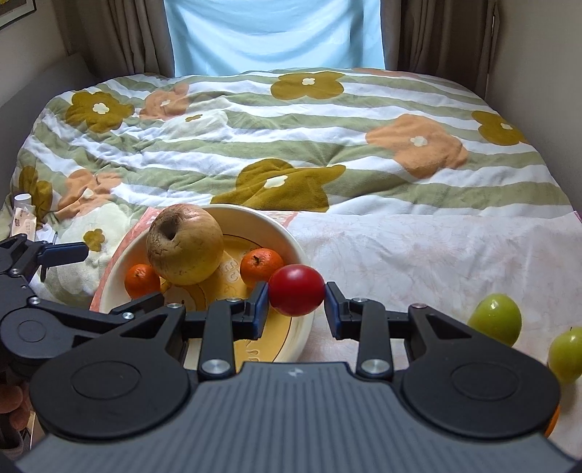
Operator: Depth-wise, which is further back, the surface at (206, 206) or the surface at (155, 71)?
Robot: The surface at (155, 71)
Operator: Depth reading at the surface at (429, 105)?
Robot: 802 mm
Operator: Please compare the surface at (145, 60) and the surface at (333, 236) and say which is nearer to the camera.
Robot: The surface at (333, 236)
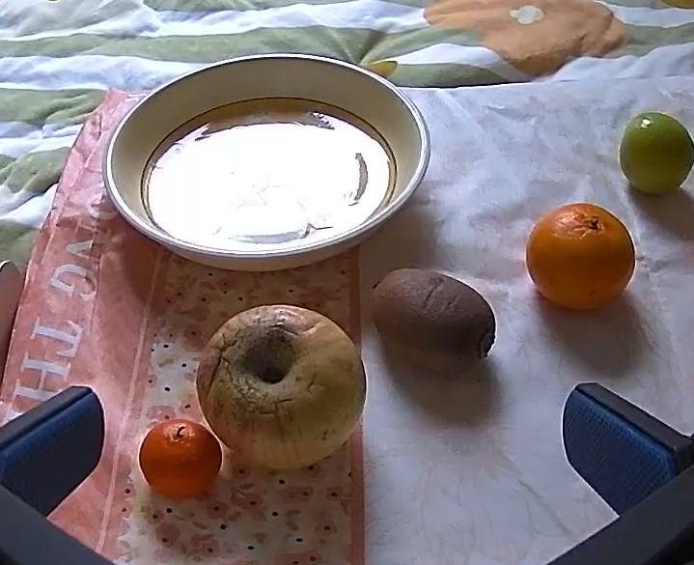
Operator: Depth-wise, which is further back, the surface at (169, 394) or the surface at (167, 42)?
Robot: The surface at (167, 42)
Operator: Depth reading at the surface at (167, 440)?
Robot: 306 mm
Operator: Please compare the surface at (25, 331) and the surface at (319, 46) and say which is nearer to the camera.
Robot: The surface at (25, 331)
